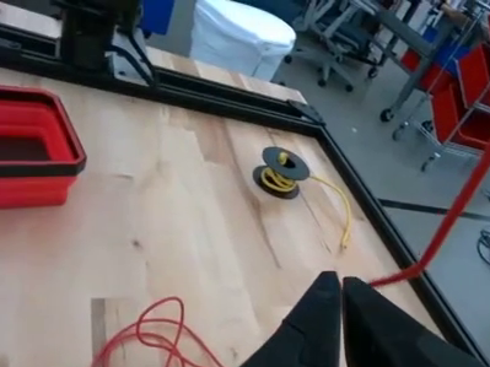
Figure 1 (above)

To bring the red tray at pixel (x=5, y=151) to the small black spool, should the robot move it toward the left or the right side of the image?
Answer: right
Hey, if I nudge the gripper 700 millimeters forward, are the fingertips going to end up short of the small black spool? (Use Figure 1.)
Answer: no
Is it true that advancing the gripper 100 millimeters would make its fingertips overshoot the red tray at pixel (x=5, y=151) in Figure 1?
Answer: no
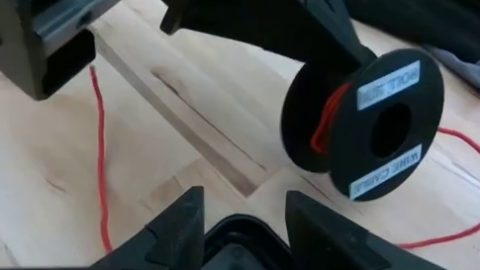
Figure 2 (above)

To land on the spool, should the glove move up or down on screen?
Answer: down
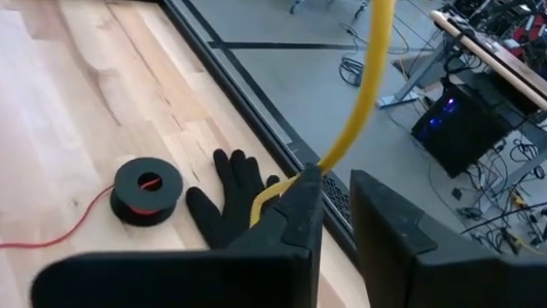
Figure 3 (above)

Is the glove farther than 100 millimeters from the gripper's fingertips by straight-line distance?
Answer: yes
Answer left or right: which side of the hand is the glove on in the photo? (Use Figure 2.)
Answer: right
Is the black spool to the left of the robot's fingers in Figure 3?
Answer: yes
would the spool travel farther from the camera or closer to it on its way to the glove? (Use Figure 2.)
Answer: farther
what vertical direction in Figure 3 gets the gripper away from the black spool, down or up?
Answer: up
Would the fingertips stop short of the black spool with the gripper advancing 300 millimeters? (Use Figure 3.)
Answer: no
